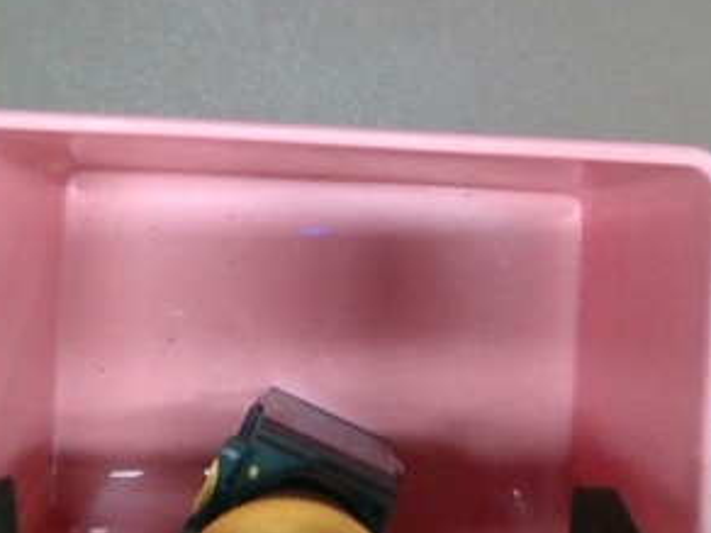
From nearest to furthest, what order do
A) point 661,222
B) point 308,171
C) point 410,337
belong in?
point 661,222 < point 308,171 < point 410,337

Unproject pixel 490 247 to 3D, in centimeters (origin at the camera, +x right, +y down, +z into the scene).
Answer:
(3.3, -0.5, 23.2)

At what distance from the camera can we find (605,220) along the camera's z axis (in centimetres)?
21.8

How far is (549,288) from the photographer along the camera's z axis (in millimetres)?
234

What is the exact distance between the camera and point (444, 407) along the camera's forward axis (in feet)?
0.78

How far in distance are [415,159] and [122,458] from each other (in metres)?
0.11

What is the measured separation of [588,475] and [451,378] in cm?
3.9

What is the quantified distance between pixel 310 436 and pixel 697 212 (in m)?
0.09

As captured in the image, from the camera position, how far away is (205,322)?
0.763 feet

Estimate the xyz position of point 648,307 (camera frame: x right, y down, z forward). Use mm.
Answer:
(60, 8, 194)

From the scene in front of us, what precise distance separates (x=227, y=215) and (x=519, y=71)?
8.0 cm

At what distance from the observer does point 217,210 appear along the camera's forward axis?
0.752 feet

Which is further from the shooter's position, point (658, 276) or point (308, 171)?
point (308, 171)

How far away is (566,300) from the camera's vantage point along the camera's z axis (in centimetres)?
23.4

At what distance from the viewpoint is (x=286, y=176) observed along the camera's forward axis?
0.23m

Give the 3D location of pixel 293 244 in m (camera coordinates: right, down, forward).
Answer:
(-0.015, -0.006, 0.231)

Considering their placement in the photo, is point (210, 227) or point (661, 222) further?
point (210, 227)

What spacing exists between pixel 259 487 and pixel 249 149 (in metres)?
0.06

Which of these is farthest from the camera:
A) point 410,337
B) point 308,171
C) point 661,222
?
point 410,337

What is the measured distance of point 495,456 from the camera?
0.781ft

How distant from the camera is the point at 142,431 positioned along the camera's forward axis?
0.771 feet

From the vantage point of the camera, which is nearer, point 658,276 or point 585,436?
point 658,276

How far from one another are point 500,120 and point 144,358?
0.10 meters
